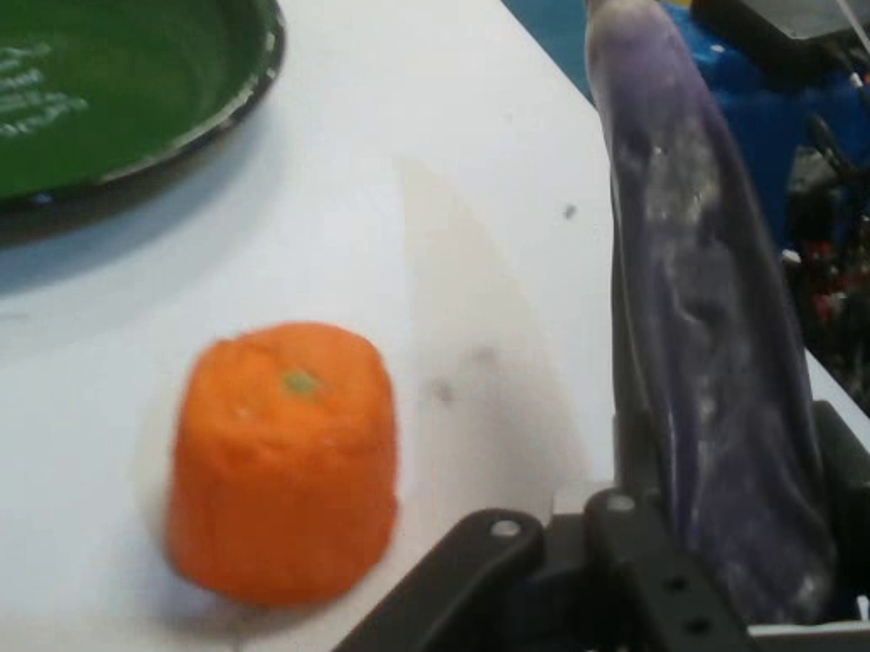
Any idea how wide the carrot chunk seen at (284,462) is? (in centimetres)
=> 5.4 centimeters
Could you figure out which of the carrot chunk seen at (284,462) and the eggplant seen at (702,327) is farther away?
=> the carrot chunk
